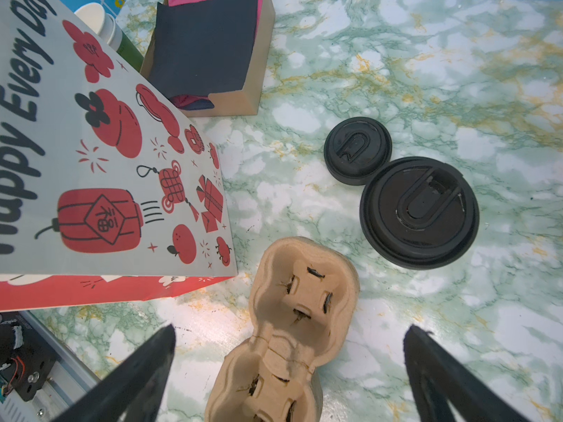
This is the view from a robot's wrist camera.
The left/right displacement of the black lid @ (420, 213) relative to the tool tip is 10 centimeters to the right.
To point right at the cardboard box @ (237, 103), I need to shift 7 centimeters to the left and 6 centimeters up.
The gripper's remaining advance to be level with the cardboard box @ (237, 103) is 34 centimeters.
To bring the tool in line with the brown cup carrier, nudge it right.
The along-axis distance from the fingertips to the black lid @ (420, 213) works out to 10 centimeters.
